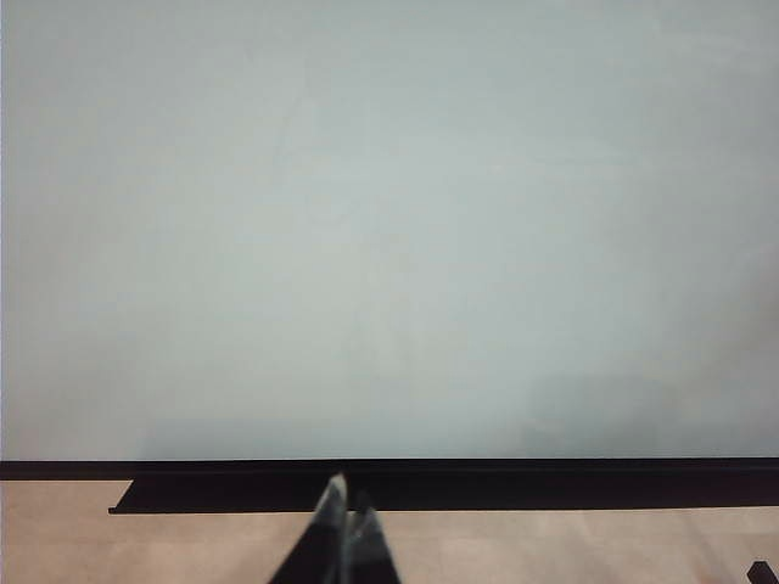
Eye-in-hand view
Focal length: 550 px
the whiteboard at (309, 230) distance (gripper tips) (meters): 0.40
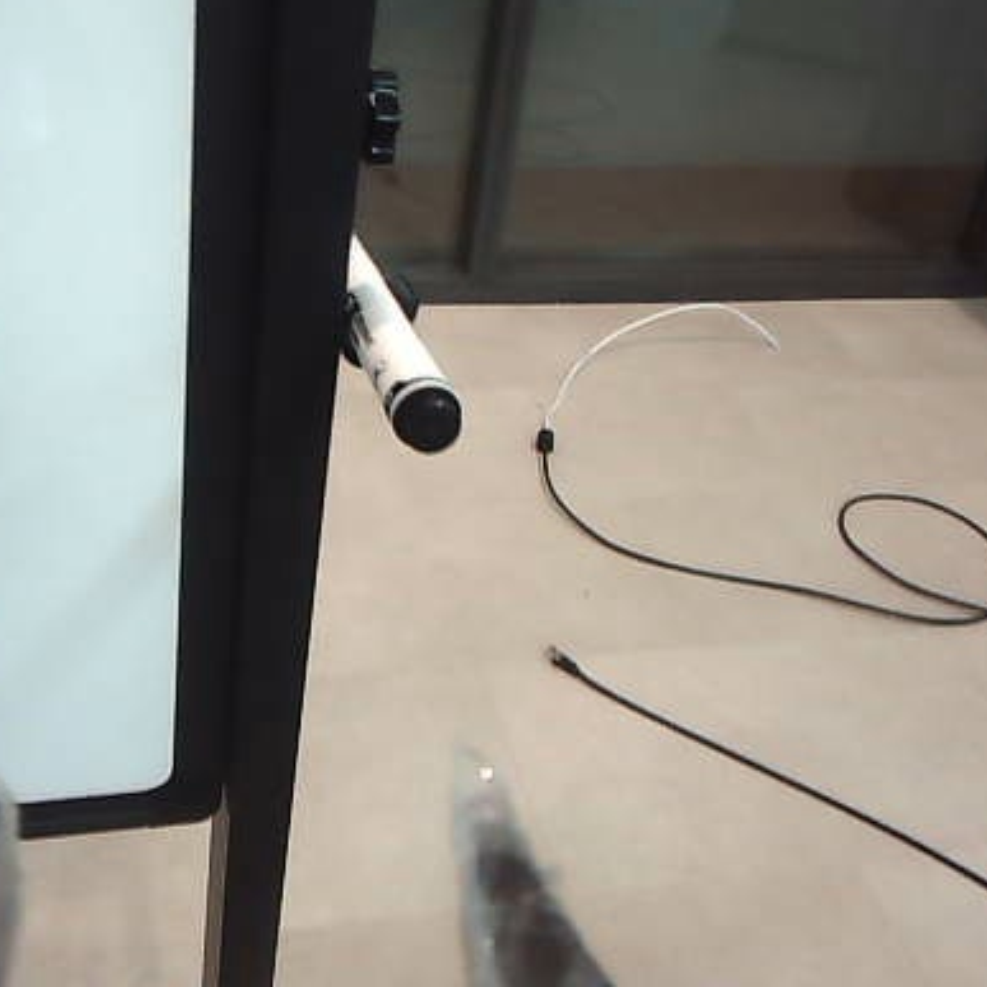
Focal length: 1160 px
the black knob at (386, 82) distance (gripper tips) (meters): 0.20
